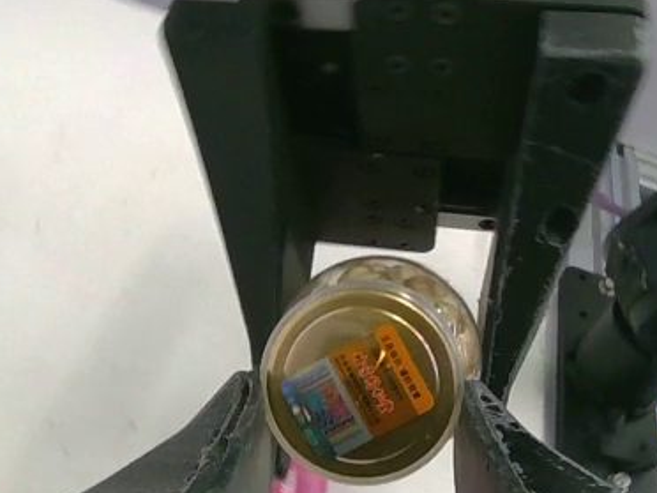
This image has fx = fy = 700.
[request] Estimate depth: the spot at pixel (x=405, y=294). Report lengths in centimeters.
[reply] That's 13.1 centimeters.
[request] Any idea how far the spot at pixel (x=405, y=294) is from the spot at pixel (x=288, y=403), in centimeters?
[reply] Roughly 3.1 centimeters.
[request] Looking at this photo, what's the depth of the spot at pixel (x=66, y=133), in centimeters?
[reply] I'd say 51.5 centimeters.
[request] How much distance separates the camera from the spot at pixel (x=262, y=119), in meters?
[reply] About 0.158 meters from the camera.
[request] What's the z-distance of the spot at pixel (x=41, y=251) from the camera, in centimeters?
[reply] Looks like 43.8 centimeters.
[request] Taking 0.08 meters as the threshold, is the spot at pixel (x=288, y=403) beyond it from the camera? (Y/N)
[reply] Y
